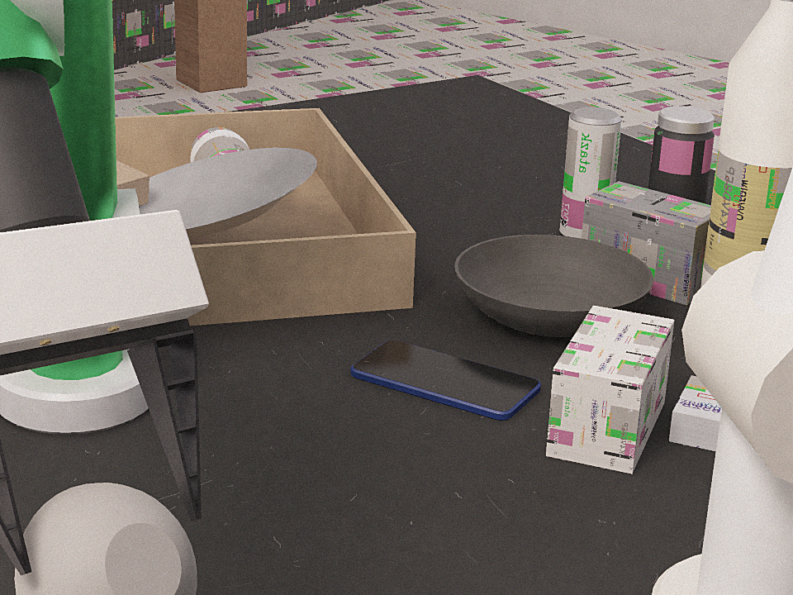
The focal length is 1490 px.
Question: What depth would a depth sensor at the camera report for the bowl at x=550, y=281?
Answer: about 1.43 m

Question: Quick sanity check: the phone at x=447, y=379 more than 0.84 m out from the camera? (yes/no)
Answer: yes

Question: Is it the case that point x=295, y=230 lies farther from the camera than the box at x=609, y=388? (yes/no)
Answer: yes

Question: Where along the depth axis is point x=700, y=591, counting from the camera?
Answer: about 0.90 m

